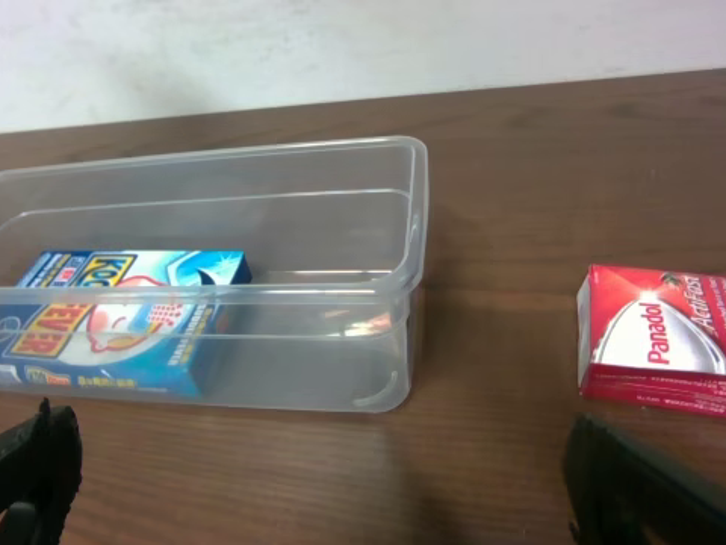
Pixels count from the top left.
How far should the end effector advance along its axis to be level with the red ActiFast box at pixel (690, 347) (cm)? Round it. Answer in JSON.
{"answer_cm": 11}

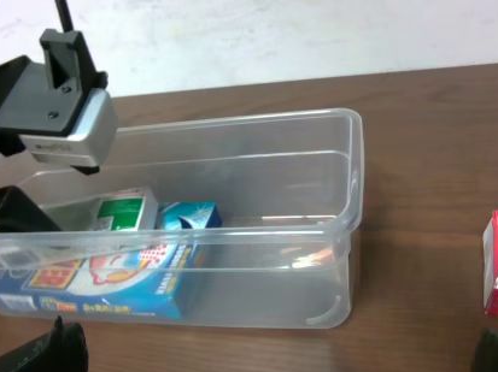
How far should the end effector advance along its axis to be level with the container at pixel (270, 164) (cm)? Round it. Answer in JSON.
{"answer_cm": 23}

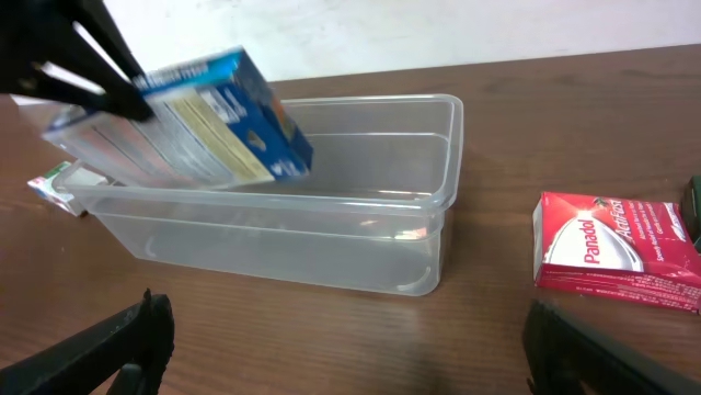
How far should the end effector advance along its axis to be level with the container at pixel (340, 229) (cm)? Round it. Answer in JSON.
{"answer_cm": 11}

